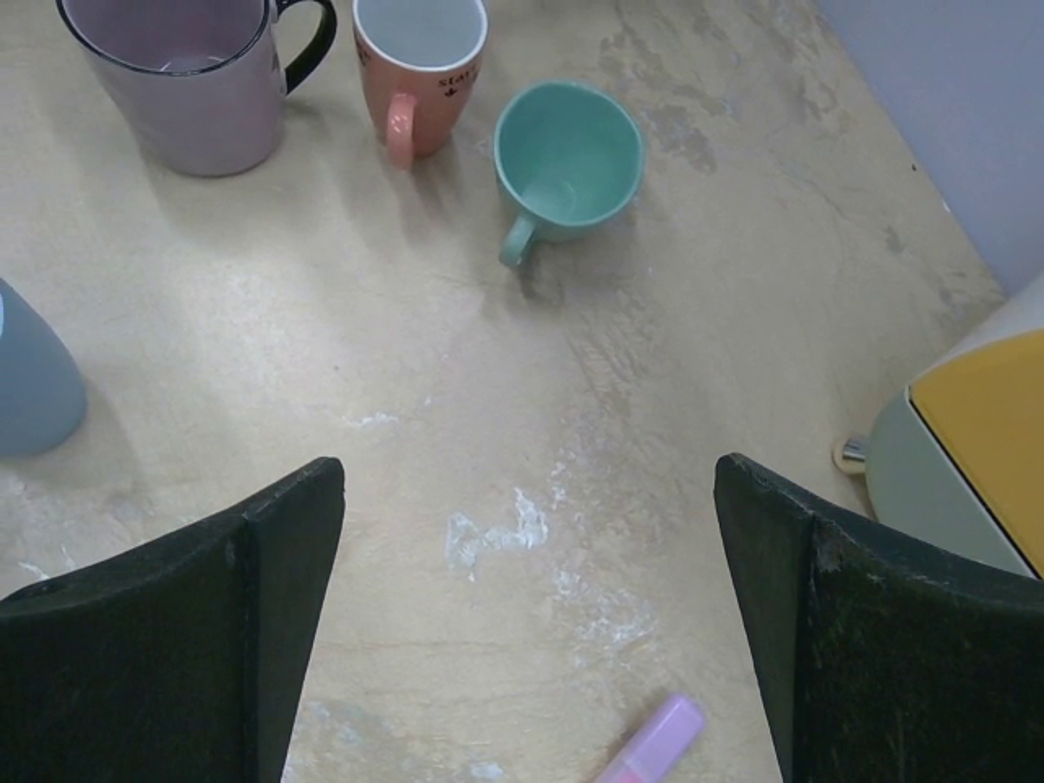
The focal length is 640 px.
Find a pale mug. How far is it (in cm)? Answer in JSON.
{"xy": [418, 49], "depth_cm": 35.7}
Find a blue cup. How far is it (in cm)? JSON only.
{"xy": [41, 384], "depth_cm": 26.0}
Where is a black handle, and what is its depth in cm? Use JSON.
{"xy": [310, 57], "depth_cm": 36.2}
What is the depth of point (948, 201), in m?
0.500
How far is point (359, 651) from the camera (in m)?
0.319
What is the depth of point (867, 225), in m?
0.474
